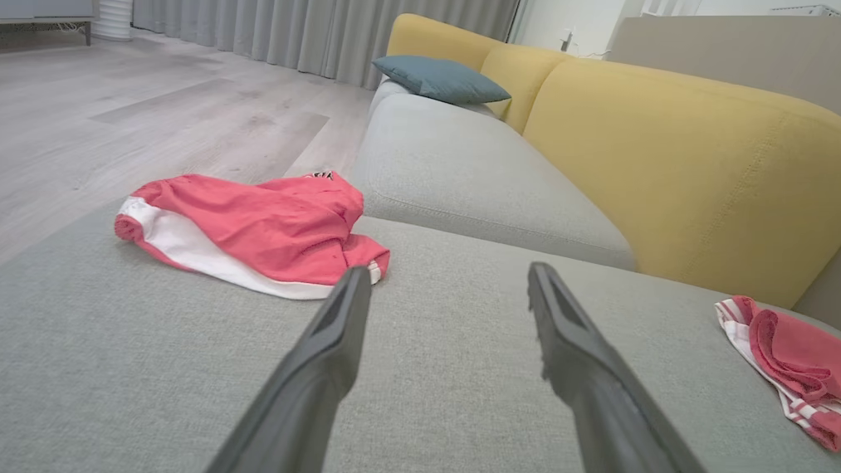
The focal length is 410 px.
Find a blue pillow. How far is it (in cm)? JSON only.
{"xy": [441, 80], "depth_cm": 169.6}
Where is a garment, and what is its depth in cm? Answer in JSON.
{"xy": [260, 235], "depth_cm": 32.9}
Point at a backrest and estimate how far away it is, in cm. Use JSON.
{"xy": [725, 171], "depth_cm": 69.3}
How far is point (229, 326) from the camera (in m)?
0.28
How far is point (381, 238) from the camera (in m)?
0.45
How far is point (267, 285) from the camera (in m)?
0.32
